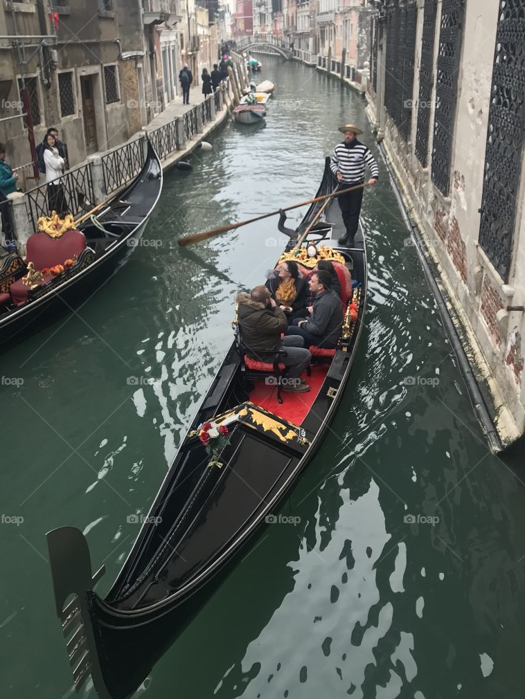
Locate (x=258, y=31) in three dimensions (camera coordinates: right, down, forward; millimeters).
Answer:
(-364, -30849, 67299)

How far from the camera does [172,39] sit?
1985 centimetres

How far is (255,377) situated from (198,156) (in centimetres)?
1019

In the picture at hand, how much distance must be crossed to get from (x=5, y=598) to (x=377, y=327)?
378 centimetres

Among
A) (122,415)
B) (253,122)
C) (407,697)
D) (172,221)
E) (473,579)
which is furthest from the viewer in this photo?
(253,122)

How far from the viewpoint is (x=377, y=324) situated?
610 centimetres

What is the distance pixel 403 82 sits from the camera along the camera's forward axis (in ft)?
33.9

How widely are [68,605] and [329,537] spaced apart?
166 centimetres

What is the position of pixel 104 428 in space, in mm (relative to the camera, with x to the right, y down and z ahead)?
(-1057, 525, 4686)

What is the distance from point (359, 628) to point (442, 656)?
0.37 meters

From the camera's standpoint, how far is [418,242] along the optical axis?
8123 mm

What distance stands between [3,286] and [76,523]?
2560 millimetres

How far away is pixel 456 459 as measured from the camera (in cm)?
418

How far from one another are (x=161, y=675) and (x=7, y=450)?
6.83 feet

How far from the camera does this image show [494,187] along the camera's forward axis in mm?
4565

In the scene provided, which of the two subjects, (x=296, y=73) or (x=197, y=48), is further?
(x=296, y=73)

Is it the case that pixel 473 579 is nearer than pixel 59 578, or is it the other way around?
pixel 59 578

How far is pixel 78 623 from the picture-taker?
2386 millimetres

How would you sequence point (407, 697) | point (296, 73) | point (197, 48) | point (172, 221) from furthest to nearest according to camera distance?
1. point (296, 73)
2. point (197, 48)
3. point (172, 221)
4. point (407, 697)

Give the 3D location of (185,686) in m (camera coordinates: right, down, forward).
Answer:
(-0.31, 1.37, 2.86)

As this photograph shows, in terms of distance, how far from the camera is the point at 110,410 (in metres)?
4.89

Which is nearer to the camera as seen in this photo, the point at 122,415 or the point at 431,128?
the point at 122,415

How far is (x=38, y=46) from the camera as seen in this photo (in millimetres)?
8823
